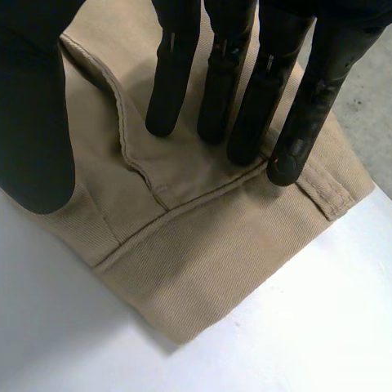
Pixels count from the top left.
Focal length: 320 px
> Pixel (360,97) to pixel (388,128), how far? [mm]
approx 77 millimetres
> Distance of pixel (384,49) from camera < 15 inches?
no
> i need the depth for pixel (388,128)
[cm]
Roughly 61.5 centimetres.
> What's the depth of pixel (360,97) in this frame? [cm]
Close to 62.8 centimetres.
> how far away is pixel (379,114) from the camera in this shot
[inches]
24.4 inches from the camera.
